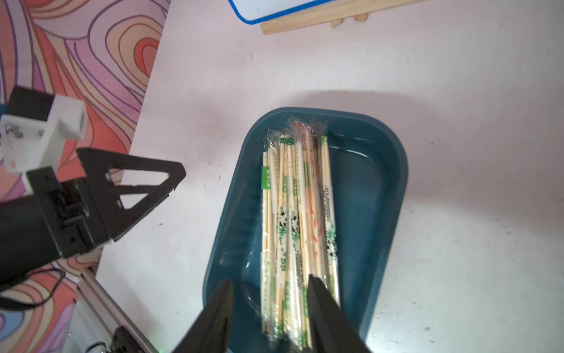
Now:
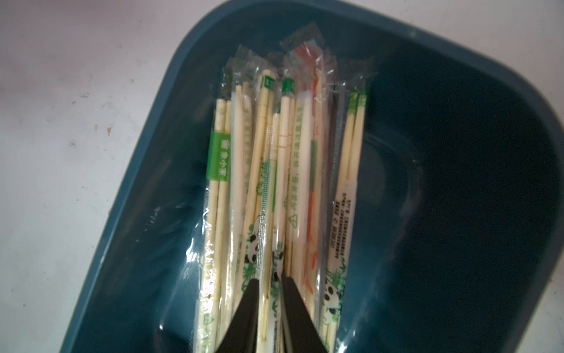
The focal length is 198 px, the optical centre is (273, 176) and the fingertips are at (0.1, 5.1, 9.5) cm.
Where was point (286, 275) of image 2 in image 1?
[298, 229]
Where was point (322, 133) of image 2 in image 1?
[310, 157]
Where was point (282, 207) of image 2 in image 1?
[293, 195]
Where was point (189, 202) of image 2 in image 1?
[255, 204]
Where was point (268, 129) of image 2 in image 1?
[285, 161]
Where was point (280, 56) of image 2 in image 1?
[286, 128]
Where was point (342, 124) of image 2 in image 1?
[320, 151]
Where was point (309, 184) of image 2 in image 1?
[304, 182]
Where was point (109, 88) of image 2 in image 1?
[219, 157]
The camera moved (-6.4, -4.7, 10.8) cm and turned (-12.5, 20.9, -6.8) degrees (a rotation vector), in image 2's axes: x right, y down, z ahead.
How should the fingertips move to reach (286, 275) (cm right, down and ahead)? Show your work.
Match in image 1: (298, 229)
Lens distortion: small
Without the rotation = (298, 229) rotated by (12.5, -20.9, 6.8) degrees = (221, 183)
Parallax in y = 183 - 275 = -92 px
Pixels from centre = 183 - 176 = 7 px
Depth = (focal length · move down - pixels from centre · move ahead) / parallax = (198 · (-4.7) - 7 · 10.8) / (-92) = (-930.6 - 75.6) / (-92) = -1006.2 / (-92) = 10.9 cm
Right of the camera ≈ 0.7 cm
Down from the camera ≈ 5.1 cm
From the fingertips = (right, down, depth) - fingertips = (0.7, 5.1, 10.9) - (0.1, 5.1, 9.5) = (0.6, 0.0, 1.4) cm
Between the fingers? maybe
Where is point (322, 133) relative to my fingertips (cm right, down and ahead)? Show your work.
Match in image 1: (310, 157)
Lens distortion: small
Without the rotation = (310, 157) rotated by (12.5, -20.9, 6.8) degrees = (242, 112)
Parallax in x = 242 - 322 = -80 px
Pixels from centre = 242 - 273 = -31 px
Depth = (focal length · move right - pixels from centre · move ahead) / parallax = (198 · (-6.4) - (-31) · 10.8) / (-80) = (-1267.2 - (-334.8)) / (-80) = -932.4 / (-80) = 11.7 cm
Right of the camera ≈ 2.9 cm
Down from the camera ≈ -2.3 cm
From the fingertips = (right, down, depth) - fingertips = (2.9, -2.3, 11.7) - (0.1, 5.1, 9.5) = (2.8, -7.4, 2.2) cm
Between the fingers? no
